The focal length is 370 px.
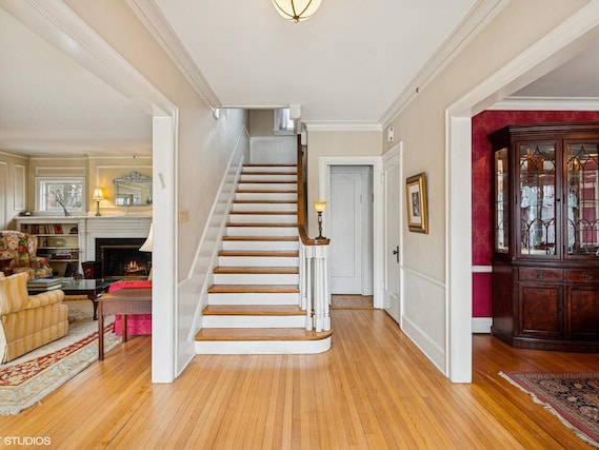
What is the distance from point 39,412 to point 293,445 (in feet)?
5.75

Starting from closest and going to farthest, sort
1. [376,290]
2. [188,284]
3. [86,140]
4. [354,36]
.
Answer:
[354,36], [188,284], [376,290], [86,140]

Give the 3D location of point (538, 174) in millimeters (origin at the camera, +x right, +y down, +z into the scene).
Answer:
(2408, -509, 3753)

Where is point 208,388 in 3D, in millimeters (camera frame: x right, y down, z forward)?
(-696, 1257, 2880)

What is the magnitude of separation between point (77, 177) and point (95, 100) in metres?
4.09

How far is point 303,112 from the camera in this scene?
4.68 meters

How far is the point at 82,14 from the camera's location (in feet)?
5.73

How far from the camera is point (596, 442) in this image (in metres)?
2.13

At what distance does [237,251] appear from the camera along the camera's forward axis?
16.1ft

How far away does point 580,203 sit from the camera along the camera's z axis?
3656 mm

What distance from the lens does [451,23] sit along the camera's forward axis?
102 inches

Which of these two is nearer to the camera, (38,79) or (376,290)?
(38,79)

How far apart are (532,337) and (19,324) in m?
4.98

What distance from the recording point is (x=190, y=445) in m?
2.14

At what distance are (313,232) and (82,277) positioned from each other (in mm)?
4980

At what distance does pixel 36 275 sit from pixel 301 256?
548cm

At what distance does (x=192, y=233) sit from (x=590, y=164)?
392cm

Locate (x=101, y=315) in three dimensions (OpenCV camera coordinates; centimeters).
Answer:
(-182, 83, 344)

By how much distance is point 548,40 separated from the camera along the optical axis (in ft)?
6.02

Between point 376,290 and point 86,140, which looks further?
point 86,140

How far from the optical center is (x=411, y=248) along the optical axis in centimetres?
406

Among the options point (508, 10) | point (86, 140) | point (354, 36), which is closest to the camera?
point (508, 10)

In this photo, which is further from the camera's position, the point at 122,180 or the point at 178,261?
the point at 122,180
